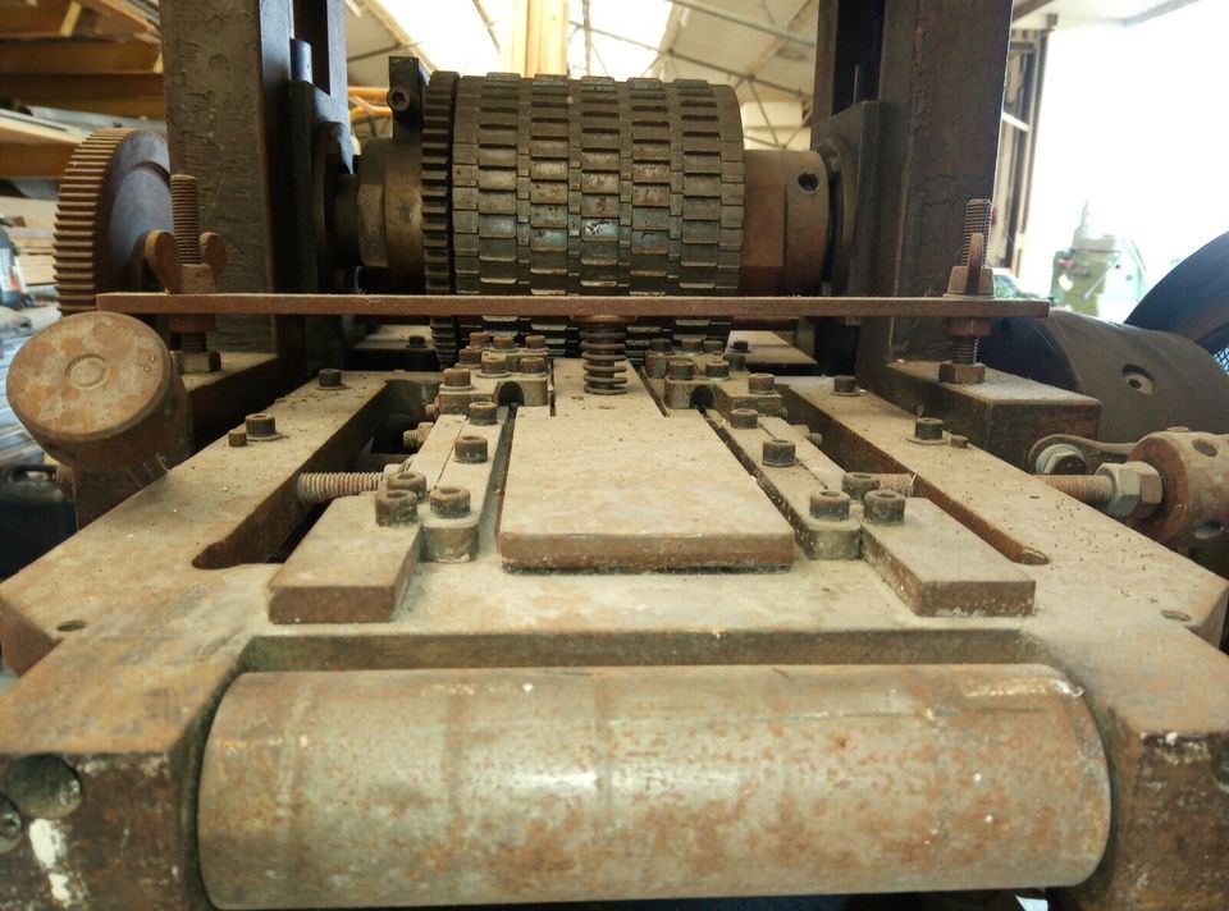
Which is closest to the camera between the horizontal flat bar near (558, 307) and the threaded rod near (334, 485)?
The threaded rod is the nearer one.
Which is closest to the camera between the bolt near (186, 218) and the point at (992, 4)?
The bolt near (186, 218) is the nearer one.
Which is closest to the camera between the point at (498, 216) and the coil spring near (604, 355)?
The coil spring near (604, 355) is the nearer one.
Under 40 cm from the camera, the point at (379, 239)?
nope
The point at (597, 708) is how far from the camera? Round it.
46 cm, roughly.
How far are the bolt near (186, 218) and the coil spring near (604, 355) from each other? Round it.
Roughly 25 cm in a straight line.
